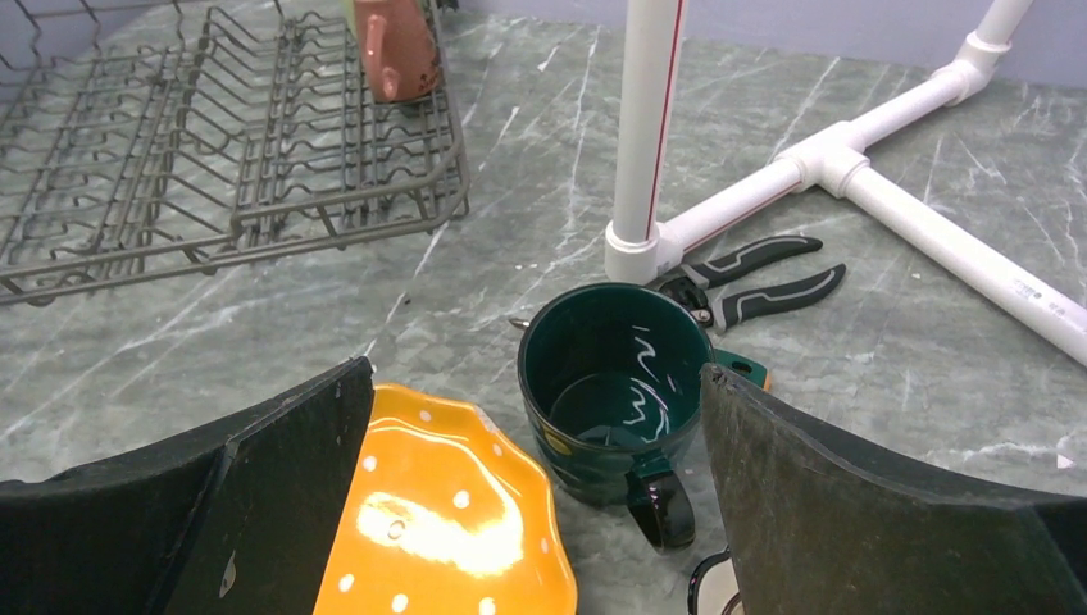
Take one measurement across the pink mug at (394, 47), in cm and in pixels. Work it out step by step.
Physical size ≈ 6.6 cm
Endpoints: (360, 53), (433, 42)
Size in the image = √((433 - 360)² + (53 - 42)²) = 74 px
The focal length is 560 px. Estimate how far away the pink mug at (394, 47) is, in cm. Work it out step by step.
Distance from the camera = focal length · physical size / size in the image = 560 · 6.6 / 74 = 49.9 cm
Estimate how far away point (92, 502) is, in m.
0.061
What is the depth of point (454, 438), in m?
0.283
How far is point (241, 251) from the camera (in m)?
0.414
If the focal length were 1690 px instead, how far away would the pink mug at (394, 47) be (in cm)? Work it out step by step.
Distance from the camera = focal length · physical size / size in the image = 1690 · 6.6 / 74 = 150.7 cm
